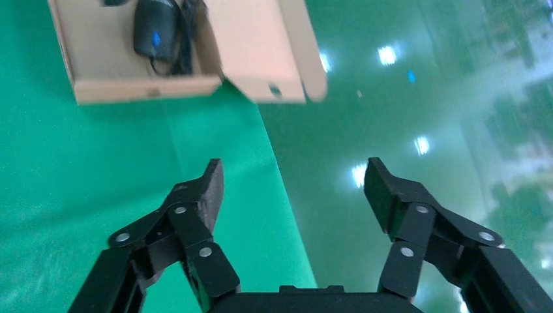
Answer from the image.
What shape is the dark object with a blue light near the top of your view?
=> It has a rounded, oval shape.
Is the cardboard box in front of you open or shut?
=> Open
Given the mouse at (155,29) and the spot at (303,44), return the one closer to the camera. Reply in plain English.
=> In the comparison between the mouse at (155,29) and the spot at (303,44), the closer to the camera is the mouse at (155,29).
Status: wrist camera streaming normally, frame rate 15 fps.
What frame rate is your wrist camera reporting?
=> The wrist camera is reporting 15 fps.
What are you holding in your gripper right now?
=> Nothing
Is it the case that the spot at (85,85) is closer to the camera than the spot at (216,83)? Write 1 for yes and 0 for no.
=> 1
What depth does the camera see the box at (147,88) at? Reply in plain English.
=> The box at (147,88) sits 36.3 centimeters from the camera.
